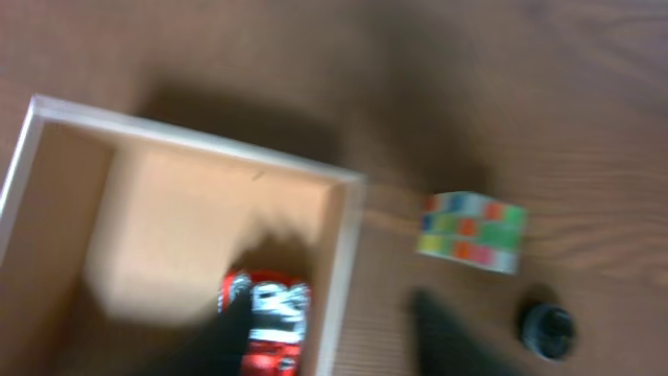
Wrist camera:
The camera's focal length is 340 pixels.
Camera-to-surface at (613, 334) range? A rough figure will do. 14 in
Camera-to-surface at (367, 289) range? A rough figure will do. 12 in
Camera-to-surface at (458, 226) range? A rough figure will do. 11 in
Camera-to-surface at (468, 274) range? A rough figure will do. 13 in
Camera-to-surface at (132, 227) range? A rough figure will do. 11 in
Camera-to-surface at (547, 128) range? A rough figure will do. 15 in
What's the depth of the surface at (37, 267) in this frame? A rough figure will do. 8 in
distance the surface at (37, 267) and the surface at (547, 128)
A rough figure will do. 18 in
